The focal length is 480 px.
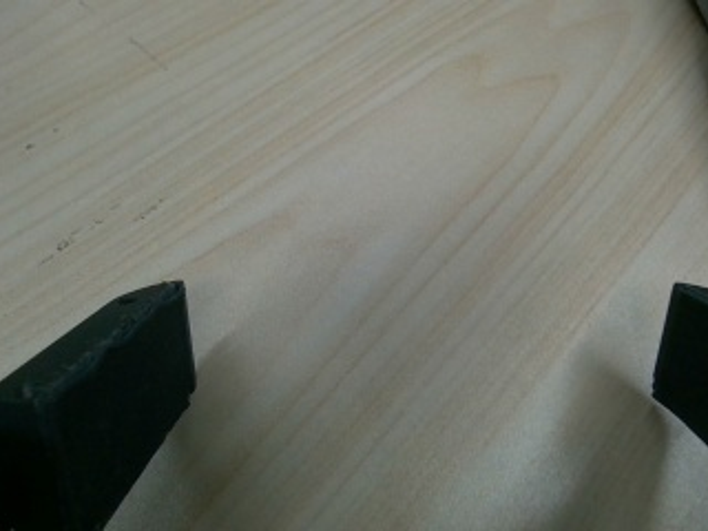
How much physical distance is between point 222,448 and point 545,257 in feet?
0.274

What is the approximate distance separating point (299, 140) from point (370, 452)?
8.1cm

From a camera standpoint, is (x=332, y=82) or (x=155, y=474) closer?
(x=155, y=474)

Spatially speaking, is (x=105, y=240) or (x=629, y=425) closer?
(x=629, y=425)

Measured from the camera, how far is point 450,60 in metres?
0.143

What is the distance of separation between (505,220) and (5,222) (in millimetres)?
123

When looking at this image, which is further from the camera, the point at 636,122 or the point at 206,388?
the point at 636,122

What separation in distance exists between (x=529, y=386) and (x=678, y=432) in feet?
0.103

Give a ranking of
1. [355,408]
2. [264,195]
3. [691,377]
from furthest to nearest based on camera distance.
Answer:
[264,195]
[355,408]
[691,377]

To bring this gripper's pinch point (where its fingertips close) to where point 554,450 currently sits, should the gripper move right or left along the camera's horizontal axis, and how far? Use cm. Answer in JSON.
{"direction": "right", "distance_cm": 2.5}

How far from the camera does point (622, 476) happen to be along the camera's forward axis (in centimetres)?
9.2

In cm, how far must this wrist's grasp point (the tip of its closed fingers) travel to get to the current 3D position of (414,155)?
4.0

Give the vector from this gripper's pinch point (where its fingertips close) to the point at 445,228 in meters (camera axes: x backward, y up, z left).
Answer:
(-0.005, 0.017, -0.007)

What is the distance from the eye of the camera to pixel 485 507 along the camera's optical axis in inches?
3.57

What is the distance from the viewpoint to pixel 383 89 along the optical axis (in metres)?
0.138

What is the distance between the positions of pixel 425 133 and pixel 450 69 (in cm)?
2.6

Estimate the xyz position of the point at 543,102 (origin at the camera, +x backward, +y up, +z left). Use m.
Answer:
(-0.135, 0.047, -0.055)

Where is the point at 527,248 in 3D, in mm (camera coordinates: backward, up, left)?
(-115, 4, -42)

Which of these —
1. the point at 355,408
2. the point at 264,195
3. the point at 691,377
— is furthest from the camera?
the point at 264,195

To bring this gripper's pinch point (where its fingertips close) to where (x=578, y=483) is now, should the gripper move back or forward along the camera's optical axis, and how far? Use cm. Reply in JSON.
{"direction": "back", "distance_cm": 2.1}

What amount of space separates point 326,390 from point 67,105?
10.9cm

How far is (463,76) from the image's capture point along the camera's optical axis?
0.140 meters

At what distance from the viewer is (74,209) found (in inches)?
4.84

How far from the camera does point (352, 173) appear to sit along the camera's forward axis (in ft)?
0.412

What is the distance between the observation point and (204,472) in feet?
0.313

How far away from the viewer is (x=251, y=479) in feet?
0.310

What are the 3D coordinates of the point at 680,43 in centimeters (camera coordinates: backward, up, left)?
(-14.5, 7.0, -10.3)
